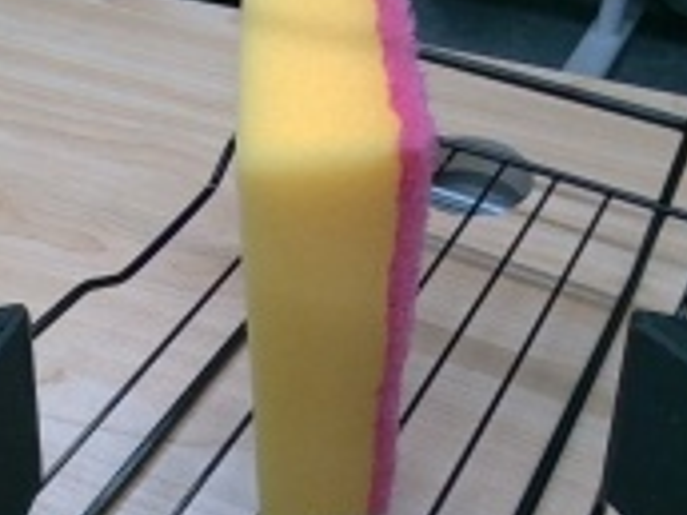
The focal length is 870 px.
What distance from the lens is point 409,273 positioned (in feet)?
0.48

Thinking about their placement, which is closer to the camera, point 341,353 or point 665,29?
point 341,353

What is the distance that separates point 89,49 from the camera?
429mm

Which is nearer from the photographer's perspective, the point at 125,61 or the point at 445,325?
the point at 445,325

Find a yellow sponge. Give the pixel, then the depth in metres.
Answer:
(317, 233), 0.137 metres

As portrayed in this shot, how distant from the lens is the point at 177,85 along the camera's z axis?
1.326ft

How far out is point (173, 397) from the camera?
274mm

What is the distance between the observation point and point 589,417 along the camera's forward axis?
0.27 m

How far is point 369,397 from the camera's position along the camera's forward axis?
0.17 metres

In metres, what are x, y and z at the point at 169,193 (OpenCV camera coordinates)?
(-0.070, -0.025, 0.348)

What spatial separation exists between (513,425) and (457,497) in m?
0.03

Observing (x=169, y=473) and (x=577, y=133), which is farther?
(x=577, y=133)

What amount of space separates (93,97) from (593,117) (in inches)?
8.64

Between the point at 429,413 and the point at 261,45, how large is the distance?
15.1 centimetres

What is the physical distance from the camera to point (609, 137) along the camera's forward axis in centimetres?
37.3

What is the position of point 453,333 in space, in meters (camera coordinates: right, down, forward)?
(0.036, 0.026, 0.295)

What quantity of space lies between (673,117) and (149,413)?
0.604 feet

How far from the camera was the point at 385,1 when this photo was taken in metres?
0.16
